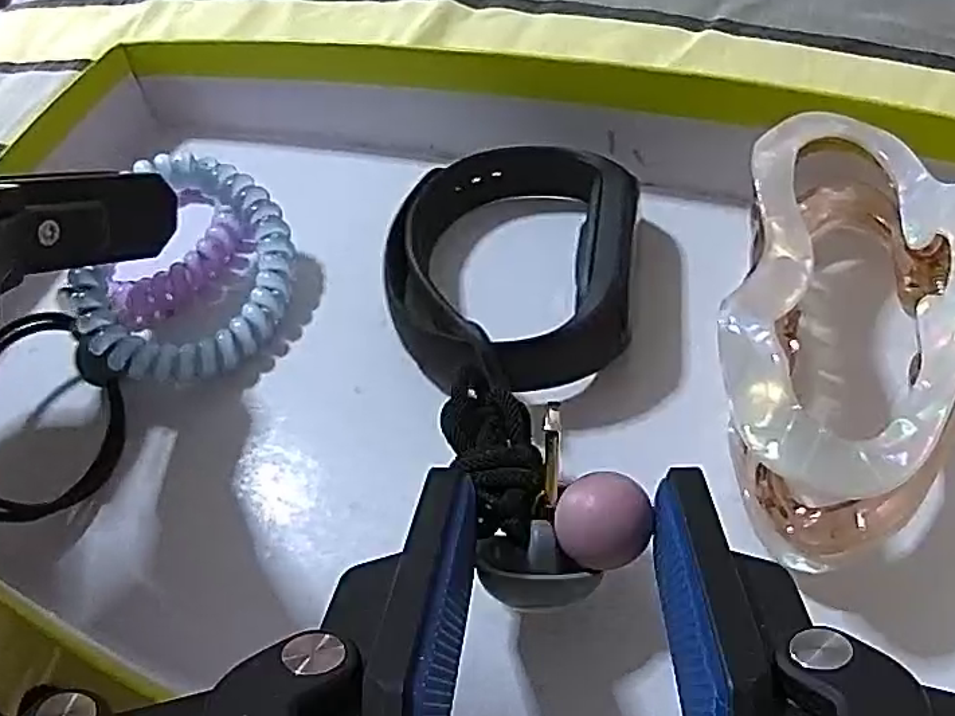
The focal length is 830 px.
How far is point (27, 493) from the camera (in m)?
0.156
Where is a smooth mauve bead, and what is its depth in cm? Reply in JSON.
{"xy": [603, 516], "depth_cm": 11.6}
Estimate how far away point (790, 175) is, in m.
0.152
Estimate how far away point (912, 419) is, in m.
0.114
